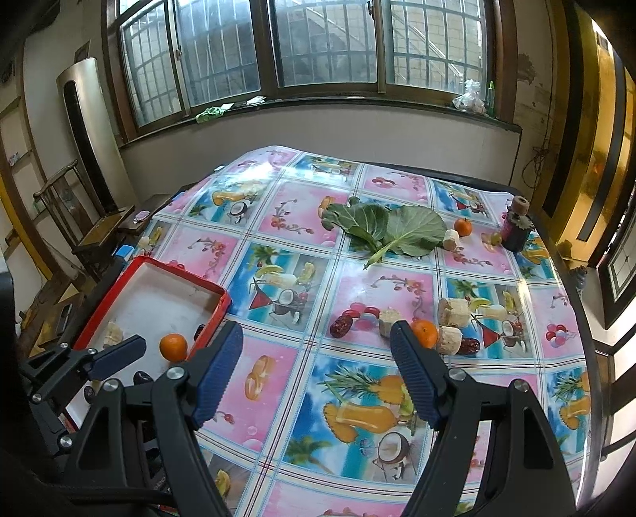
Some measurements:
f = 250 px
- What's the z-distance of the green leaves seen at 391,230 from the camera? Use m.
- 0.367 m.
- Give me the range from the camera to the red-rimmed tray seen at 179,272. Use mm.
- 306 mm.
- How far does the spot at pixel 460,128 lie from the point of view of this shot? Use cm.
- 89.7 cm.
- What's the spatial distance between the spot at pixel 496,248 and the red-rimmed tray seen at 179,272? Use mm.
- 501 mm.
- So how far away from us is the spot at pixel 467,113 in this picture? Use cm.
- 82.8 cm.
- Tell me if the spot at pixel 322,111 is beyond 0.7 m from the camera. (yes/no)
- Yes.
